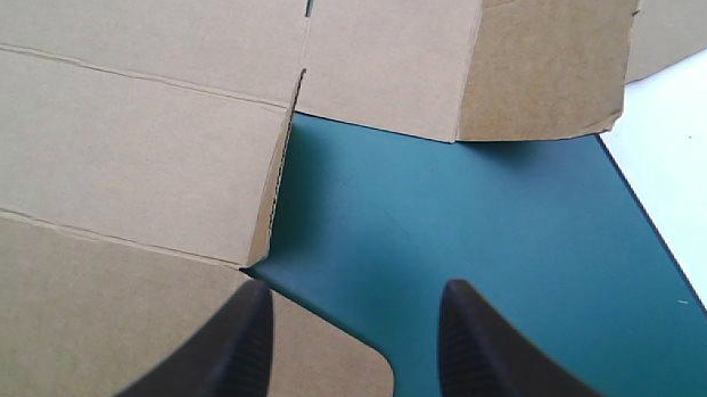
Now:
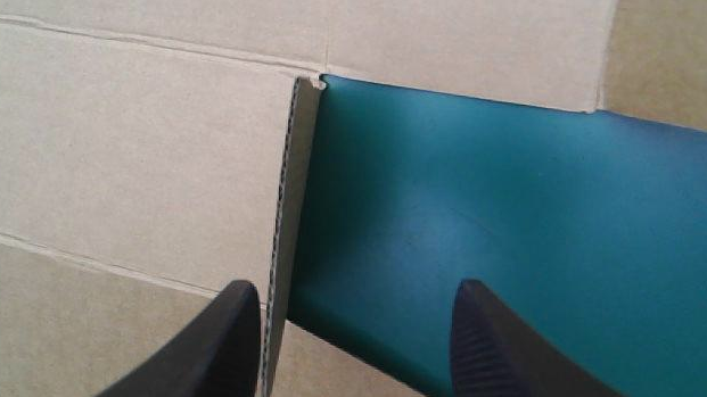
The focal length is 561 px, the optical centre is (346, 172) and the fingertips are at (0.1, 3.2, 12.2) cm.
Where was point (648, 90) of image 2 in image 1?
[482, 125]
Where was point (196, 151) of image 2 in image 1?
[195, 157]
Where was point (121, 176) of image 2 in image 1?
[128, 170]
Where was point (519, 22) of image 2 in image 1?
[412, 88]
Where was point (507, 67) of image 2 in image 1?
[405, 113]
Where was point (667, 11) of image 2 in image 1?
[491, 84]
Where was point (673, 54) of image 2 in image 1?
[494, 105]
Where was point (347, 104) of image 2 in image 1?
[305, 130]
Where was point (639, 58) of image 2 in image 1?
[477, 109]
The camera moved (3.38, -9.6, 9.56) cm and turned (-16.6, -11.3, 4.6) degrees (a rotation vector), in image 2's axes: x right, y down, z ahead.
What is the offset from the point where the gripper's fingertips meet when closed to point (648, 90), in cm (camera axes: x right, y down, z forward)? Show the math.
Same point in image 1: (482, 125)
Lens distortion: small
With the camera's turn undone = (482, 125) rotated by (16.6, 11.3, -4.6) degrees = (611, -76)
Disparity in y = -76 - 90 = -166 px
Pixels from centre = -76 - 172 = -248 px
Depth = (focal length * move down - pixels from centre * move ahead) / disparity = (561 * (-9.6) - (-248) * 9.56) / (-166) = (-5385.6 - (-2370.88)) / (-166) = -3014.72 / (-166) = 18.2 cm
Right of the camera = (x - centre x) * depth / focal length = (648 - 346) * 18.2 / 561 = 9.8 cm
Down from the camera = (y - centre y) * depth / focal length = (90 - 172) * 18.2 / 561 = -2.7 cm
From the fingertips = (right, down, depth) - fingertips = (9.8, -2.7, 18.2) - (0.1, 3.2, 12.2) = (9.7, -5.9, 6.0) cm
Is that point where the fingertips would close? no
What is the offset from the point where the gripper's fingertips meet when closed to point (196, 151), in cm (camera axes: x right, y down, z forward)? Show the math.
Same point in image 1: (195, 157)
Lens distortion: small
With the camera's turn undone = (195, 157) rotated by (16.6, 11.3, -4.6) degrees = (298, 0)
Disparity in y = 0 - 151 = -151 px
Pixels from centre = 0 - 172 = -172 px
Depth = (focal length * move down - pixels from centre * move ahead) / disparity = (561 * (-9.6) - (-172) * 9.56) / (-151) = (-5385.6 - (-1644.32)) / (-151) = -3741.28 / (-151) = 24.8 cm
Right of the camera = (x - centre x) * depth / focal length = (196 - 346) * 24.8 / 561 = -6.6 cm
Down from the camera = (y - centre y) * depth / focal length = (151 - 172) * 24.8 / 561 = -0.9 cm
From the fingertips = (right, down, depth) - fingertips = (-6.6, -0.9, 24.8) - (0.1, 3.2, 12.2) = (-6.7, -4.1, 12.6) cm
Is that point where the fingertips would close? no
